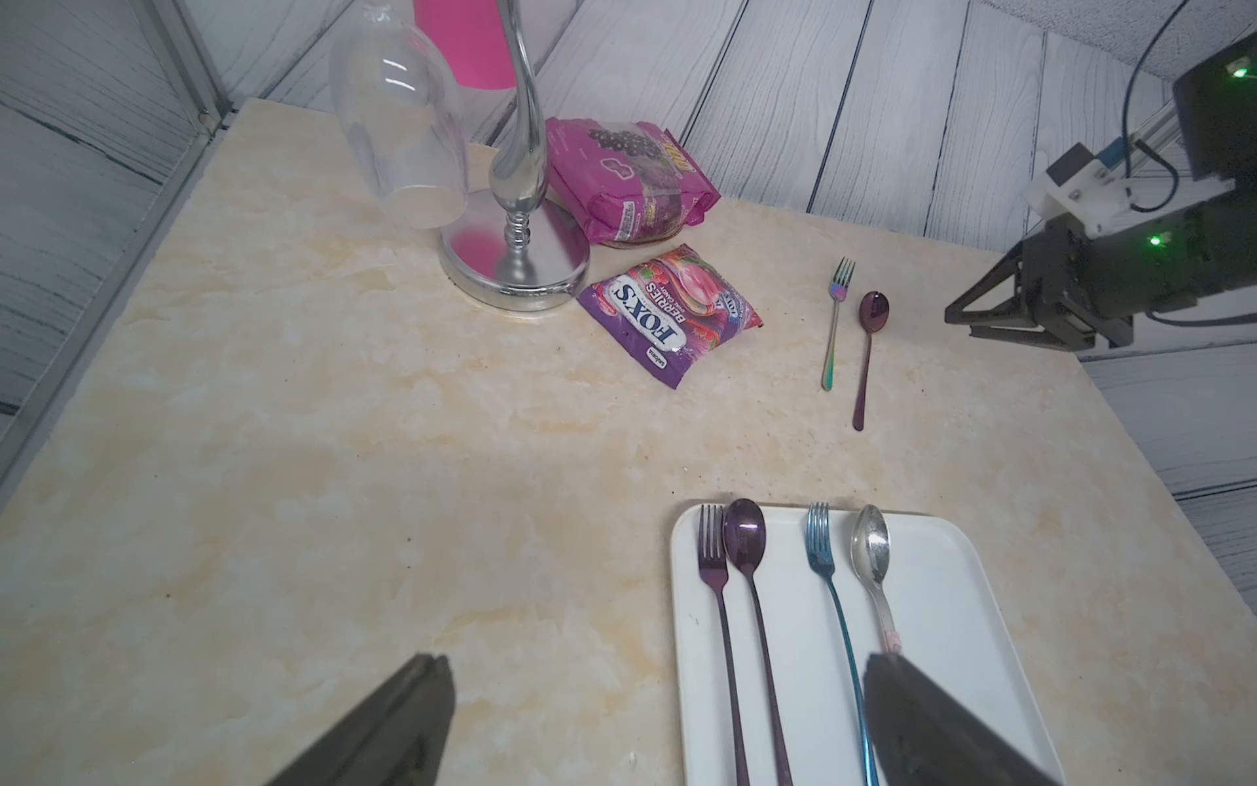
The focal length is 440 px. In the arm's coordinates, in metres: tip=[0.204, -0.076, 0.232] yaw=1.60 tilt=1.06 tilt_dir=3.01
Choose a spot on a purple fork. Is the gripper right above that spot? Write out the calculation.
Purple fork: pixel (713, 568)
Spot straight below the gripper: (539, 691)
Offset right in the picture ≈ 0.121 m
Offset up in the picture ≈ 0.074 m
Picture right, in the arm's axes = (cos(yaw), sin(yaw)) = (cos(1.60), sin(1.60)) = (-0.029, 1.000)
Picture up, in the arm's axes = (-sin(yaw), cos(yaw)) = (-1.000, -0.029)
Move = offset right × picture right + offset up × picture up = 0.121 × (-0.029, 1.000) + 0.074 × (-1.000, -0.029) = (-0.078, 0.119) m
New position = tip + move = (0.204, -0.076) + (-0.078, 0.119) = (0.126, 0.043) m
Distance to move = √((-0.078)² + 0.119²) = 0.142 m
Lined up (within 0.02 m)? 0.142 ≥ 0.02, so no
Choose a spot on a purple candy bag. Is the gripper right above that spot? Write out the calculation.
Purple candy bag: pixel (630, 184)
Spot straight below the gripper: (539, 691)
Offset right in the picture ≈ 0.035 m
Offset up in the picture ≈ 0.395 m
Picture right, in the arm's axes = (cos(yaw), sin(yaw)) = (cos(1.60), sin(1.60)) = (-0.029, 1.000)
Picture up, in the arm's axes = (-sin(yaw), cos(yaw)) = (-1.000, -0.029)
Move = offset right × picture right + offset up × picture up = 0.035 × (-0.029, 1.000) + 0.395 × (-1.000, -0.029) = (-0.396, 0.024) m
New position = tip + move = (0.204, -0.076) + (-0.396, 0.024) = (-0.192, -0.052) m
Distance to move = √((-0.396)² + 0.024²) = 0.397 m
Lined up (within 0.02 m)? 0.397 ≥ 0.02, so no
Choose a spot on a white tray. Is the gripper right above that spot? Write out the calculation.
White tray: pixel (958, 645)
Spot straight below the gripper: (539, 691)
Offset right in the picture ≈ 0.341 m
Offset up in the picture ≈ 0.032 m
Picture right, in the arm's axes = (cos(yaw), sin(yaw)) = (cos(1.60), sin(1.60)) = (-0.029, 1.000)
Picture up, in the arm's axes = (-sin(yaw), cos(yaw)) = (-1.000, -0.029)
Move = offset right × picture right + offset up × picture up = 0.341 × (-0.029, 1.000) + 0.032 × (-1.000, -0.029) = (-0.042, 0.340) m
New position = tip + move = (0.204, -0.076) + (-0.042, 0.340) = (0.162, 0.264) m
Distance to move = √((-0.042)² + 0.340²) = 0.343 m
Lined up (within 0.02 m)? 0.343 ≥ 0.02, so no
